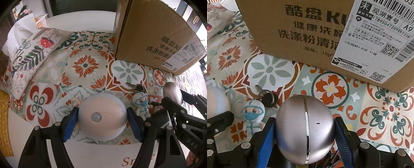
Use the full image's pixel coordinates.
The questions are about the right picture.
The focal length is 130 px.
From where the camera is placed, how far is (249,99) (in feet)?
0.555

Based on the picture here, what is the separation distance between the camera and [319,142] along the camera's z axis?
94mm

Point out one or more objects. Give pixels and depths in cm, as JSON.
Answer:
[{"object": "large open cardboard box", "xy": [345, 20], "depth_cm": 10.0}]

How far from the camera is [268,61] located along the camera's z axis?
19.6 centimetres

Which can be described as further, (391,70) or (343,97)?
(343,97)

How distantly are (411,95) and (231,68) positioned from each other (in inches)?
11.86

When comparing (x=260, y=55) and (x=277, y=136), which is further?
(x=260, y=55)

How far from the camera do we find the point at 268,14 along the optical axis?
0.392 ft

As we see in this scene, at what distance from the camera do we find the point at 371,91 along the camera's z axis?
0.170 m

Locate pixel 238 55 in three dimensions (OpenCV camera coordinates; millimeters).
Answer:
(-128, -52, 206)

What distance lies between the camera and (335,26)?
4.35 inches

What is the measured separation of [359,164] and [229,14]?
0.344m

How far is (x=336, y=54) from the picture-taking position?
0.145 m

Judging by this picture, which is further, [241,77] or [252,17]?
[241,77]

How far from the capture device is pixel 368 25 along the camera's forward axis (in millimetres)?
95

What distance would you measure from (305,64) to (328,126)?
0.366 feet

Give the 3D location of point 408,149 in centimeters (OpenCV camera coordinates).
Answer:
(14.0, 9.1, 12.9)
